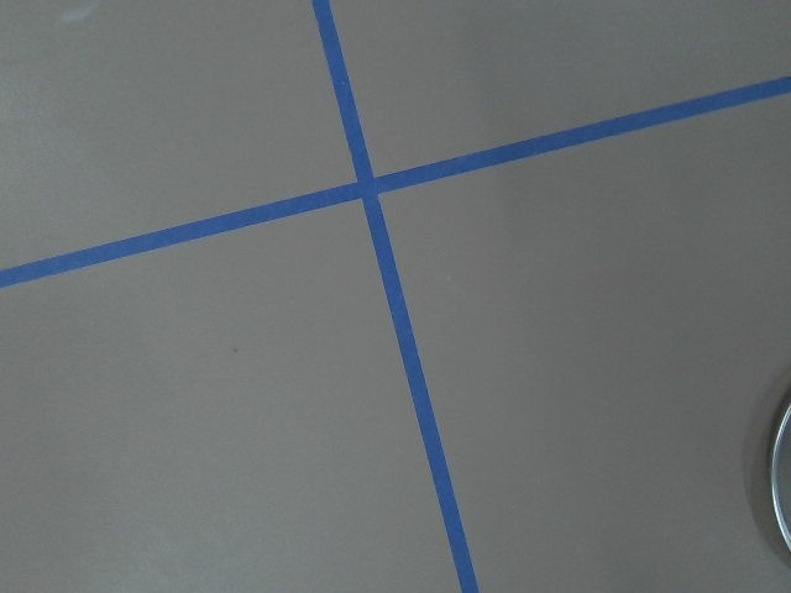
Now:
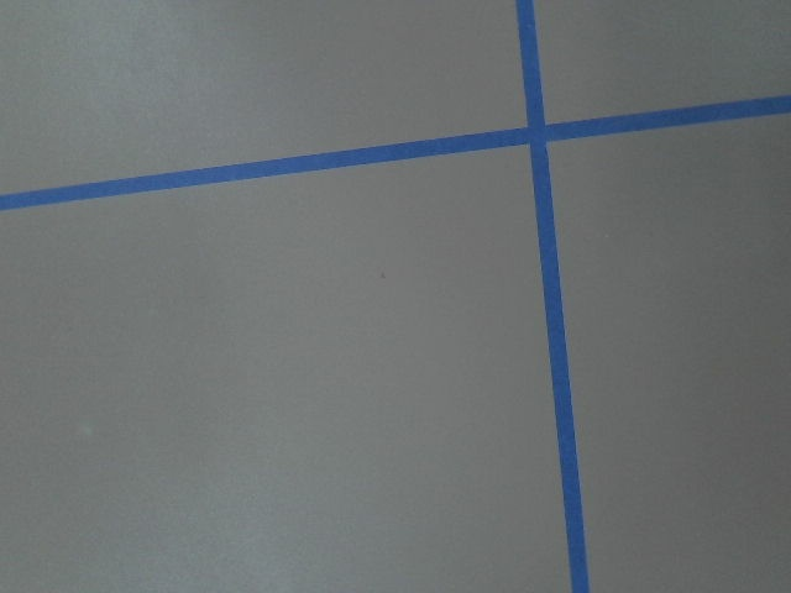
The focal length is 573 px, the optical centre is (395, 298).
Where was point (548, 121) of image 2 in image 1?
[376, 174]
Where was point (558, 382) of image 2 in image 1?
[425, 428]
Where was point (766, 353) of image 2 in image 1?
[611, 368]
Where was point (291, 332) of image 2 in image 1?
[145, 424]
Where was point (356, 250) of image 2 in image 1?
[203, 327]
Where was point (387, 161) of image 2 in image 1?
[221, 232]
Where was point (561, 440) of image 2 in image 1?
[438, 485]
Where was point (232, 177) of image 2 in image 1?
[57, 269]
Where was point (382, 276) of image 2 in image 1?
[234, 350]
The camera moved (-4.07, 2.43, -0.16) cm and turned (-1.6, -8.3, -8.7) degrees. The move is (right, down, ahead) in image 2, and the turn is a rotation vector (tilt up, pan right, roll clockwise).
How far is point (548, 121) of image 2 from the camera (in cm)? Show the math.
In image 1: (376, 174)
Lens distortion: small
Corrected for the turn = (376, 174) rotated by (1.6, 8.3, 8.7) degrees = (480, 161)
Shift in x = 480 - 548 = -68 px
Pixels from centre = 480 - 395 = 85 px
Depth = (focal length * move right - pixels from centre * move ahead) / shift = (573 * (-4.07) - 85 * (-0.16)) / (-68) = (-2332.11 - (-13.6)) / (-68) = -2318.51 / (-68) = 34.1 cm
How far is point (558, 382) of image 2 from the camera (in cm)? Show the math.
In image 1: (425, 428)
Lens distortion: small
Corrected for the turn = (425, 428) rotated by (1.6, 8.3, 8.7) degrees = (490, 423)
Shift in x = 490 - 558 = -68 px
Pixels from centre = 490 - 395 = 95 px
Depth = (focal length * move right - pixels from centre * move ahead) / shift = (573 * (-4.07) - 95 * (-0.16)) / (-68) = (-2332.11 - (-15.2)) / (-68) = -2316.91 / (-68) = 34.1 cm
